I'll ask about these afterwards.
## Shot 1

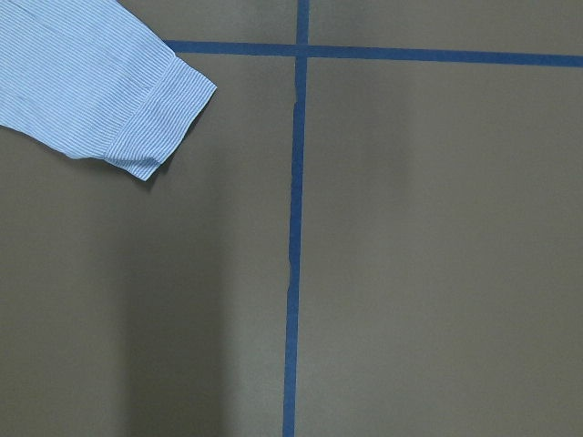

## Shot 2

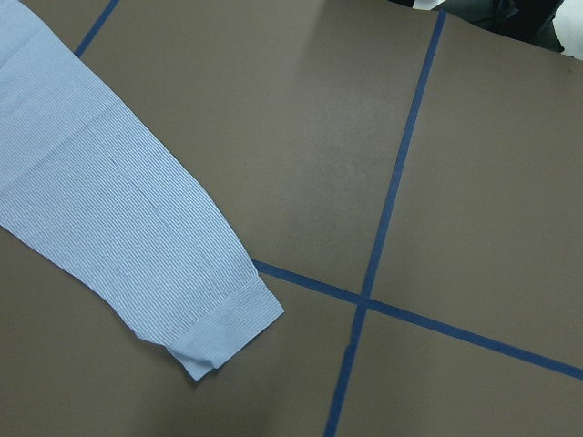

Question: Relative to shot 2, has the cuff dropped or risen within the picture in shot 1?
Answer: risen

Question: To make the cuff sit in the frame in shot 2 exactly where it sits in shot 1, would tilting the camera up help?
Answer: no

